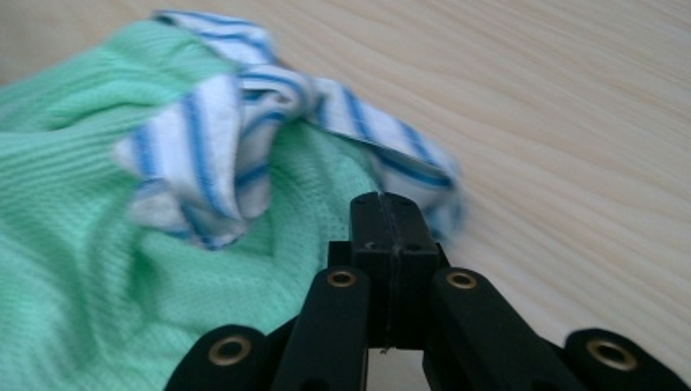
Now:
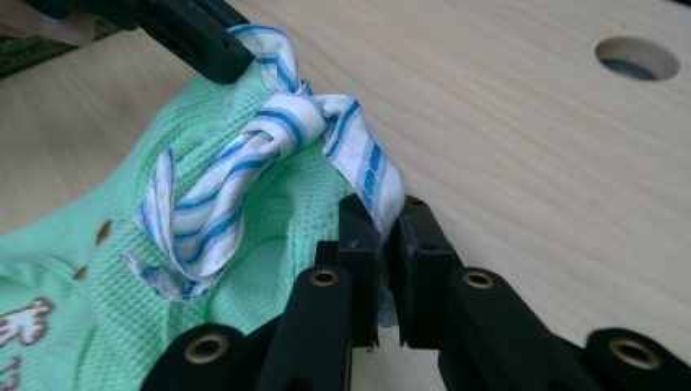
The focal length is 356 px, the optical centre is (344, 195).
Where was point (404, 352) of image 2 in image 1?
hidden
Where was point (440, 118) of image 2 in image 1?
[397, 20]
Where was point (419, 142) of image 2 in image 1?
[376, 46]
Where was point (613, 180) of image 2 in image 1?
[583, 75]
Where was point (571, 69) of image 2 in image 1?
out of view
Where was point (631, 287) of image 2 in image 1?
[611, 178]
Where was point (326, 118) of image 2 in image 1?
moved
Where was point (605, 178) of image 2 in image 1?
[575, 73]
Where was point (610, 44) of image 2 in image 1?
out of view
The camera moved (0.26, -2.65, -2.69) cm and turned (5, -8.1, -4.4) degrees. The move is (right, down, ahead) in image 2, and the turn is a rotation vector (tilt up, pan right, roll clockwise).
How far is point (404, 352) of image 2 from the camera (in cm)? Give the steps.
Same point in image 1: hidden, so can't triangulate
Estimated depth ≈ 14.4 cm
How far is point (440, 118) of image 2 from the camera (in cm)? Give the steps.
Same point in image 1: (397, 20)
Lens distortion: small
Without the rotation = (397, 20) rotated by (-5, 8.1, 4.4) degrees = (459, 58)
Disparity in y = 58 − 118 = -60 px
Pixels from centre = 58 − 195 = -137 px
Depth = (focal length × move down − pixels from centre × move ahead) / disparity = (356 × (-2.65) − (-137) × (-2.69)) / (-60) = (-943.4 − 368.53) / (-60) = -1311.93 / (-60) = 21.9 cm
